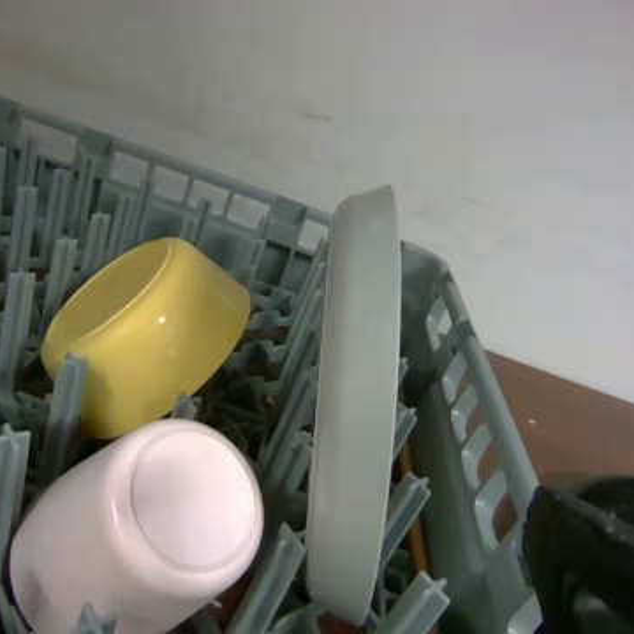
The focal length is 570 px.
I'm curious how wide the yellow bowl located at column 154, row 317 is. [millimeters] about 93 millimeters
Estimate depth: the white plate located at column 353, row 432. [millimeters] about 172 millimeters
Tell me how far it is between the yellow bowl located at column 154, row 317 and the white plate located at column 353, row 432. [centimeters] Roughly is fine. about 13 centimeters
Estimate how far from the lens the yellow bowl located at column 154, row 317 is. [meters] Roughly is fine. about 0.27 meters
